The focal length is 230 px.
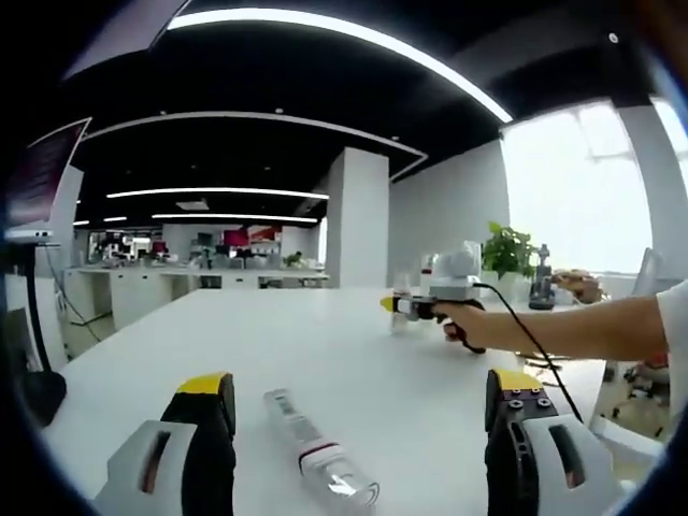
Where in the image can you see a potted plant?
(503, 251)

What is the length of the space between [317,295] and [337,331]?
50.2 centimetres

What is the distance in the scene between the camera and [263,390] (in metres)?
0.206

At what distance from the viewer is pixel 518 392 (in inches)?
2.81

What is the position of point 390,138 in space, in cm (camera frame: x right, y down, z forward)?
(47.7, -180.1, 267.9)

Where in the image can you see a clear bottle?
(318,463)

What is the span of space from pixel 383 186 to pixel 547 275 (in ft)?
8.990

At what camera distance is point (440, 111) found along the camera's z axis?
200.0cm

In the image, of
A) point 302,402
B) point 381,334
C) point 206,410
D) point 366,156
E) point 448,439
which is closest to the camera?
point 206,410

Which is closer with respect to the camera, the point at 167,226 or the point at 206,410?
the point at 206,410

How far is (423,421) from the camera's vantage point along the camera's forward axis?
0.165 m

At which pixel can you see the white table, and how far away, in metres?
(269, 344), 0.344 metres

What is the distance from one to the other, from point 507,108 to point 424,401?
275.2cm

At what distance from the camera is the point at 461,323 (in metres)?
0.304

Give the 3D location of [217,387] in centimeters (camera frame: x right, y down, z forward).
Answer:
(-6.2, 5.3, 7.9)

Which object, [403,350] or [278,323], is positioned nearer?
[403,350]

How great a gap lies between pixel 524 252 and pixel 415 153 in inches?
106.56

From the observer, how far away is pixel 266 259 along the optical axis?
4293 millimetres

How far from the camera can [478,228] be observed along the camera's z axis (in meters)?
2.431

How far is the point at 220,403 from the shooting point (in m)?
0.070
